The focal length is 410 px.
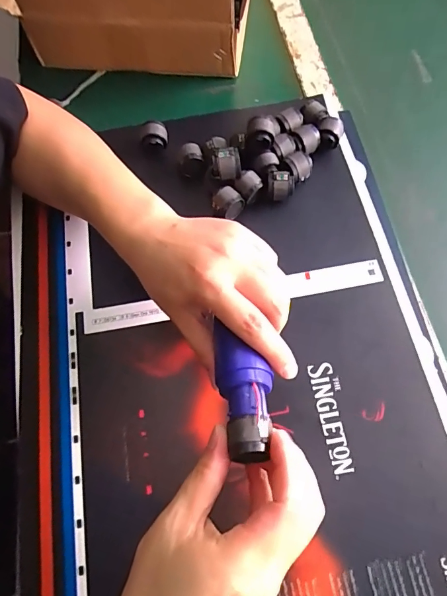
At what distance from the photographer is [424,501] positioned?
32.4 centimetres

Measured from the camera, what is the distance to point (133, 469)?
1.119 ft

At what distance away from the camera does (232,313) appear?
0.880 feet

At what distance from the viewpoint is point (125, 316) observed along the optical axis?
393 mm

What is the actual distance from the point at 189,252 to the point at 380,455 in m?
0.231

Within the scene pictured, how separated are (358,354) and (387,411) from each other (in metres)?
0.054

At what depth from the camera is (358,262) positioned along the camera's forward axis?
0.402m

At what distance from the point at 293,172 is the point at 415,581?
370 millimetres

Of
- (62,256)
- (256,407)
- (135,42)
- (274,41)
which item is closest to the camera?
(256,407)

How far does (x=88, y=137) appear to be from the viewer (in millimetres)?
386

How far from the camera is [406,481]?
0.331m

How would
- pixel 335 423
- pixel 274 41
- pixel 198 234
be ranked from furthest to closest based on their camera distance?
pixel 274 41 > pixel 335 423 > pixel 198 234

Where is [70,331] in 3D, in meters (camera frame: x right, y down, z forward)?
(-0.146, 0.032, 0.388)

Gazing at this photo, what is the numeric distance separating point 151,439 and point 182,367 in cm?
6.7

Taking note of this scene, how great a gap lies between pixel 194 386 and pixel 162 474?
0.077m

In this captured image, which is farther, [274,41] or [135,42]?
[274,41]

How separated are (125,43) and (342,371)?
43.7cm

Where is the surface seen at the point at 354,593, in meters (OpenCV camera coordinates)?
(0.098, 0.221, 0.303)

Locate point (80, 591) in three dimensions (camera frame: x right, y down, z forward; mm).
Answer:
(-109, 224, 310)

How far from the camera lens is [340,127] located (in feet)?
1.435

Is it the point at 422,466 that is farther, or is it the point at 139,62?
the point at 139,62

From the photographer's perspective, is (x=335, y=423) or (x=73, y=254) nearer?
(x=335, y=423)

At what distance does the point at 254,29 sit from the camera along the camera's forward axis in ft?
1.769
